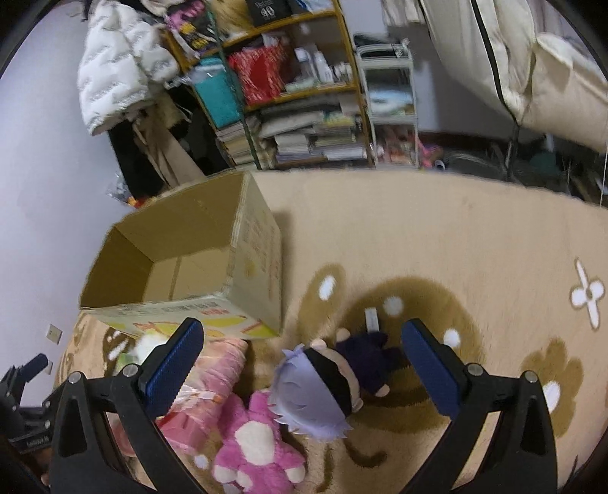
Where in the image do you see a purple-haired doll, and how far from the camera (in inches)?
Answer:
317,391, 5.8 in
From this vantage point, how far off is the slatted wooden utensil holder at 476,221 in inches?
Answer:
I can't spot any slatted wooden utensil holder.
